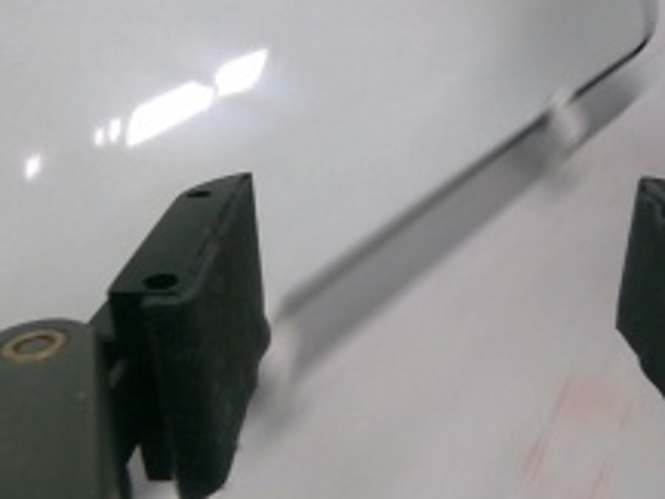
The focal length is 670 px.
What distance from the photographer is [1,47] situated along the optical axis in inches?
7.46

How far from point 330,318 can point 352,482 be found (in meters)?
0.064

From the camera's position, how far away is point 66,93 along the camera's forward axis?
196 mm

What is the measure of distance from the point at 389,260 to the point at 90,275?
4.64 inches

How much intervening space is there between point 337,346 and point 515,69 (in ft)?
0.462

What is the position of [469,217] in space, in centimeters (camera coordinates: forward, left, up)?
(28.9, -6.0, 1.4)

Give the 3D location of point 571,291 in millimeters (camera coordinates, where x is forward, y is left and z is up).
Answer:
(263, -97, -17)

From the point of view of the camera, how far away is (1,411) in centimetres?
6.8

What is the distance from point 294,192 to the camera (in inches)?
8.75

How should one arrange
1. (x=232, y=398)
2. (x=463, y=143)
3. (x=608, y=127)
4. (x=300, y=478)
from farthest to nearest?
(x=608, y=127)
(x=463, y=143)
(x=300, y=478)
(x=232, y=398)

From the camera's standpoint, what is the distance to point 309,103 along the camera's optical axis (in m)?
0.230

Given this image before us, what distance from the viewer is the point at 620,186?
30.8 cm

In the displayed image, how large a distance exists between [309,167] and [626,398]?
0.459ft

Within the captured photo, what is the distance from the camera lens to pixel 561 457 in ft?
0.704

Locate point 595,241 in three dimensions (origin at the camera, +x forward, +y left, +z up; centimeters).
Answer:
(28.2, -11.5, 0.4)

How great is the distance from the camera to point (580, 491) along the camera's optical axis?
20.7cm

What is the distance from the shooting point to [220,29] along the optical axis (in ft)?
0.714

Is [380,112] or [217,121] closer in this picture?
[217,121]

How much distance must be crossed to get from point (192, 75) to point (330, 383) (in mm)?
109

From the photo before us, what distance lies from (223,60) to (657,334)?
0.531 feet

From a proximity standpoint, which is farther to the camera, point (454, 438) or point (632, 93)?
point (632, 93)

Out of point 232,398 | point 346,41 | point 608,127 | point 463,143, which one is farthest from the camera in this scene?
point 608,127

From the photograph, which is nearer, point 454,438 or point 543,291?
point 454,438
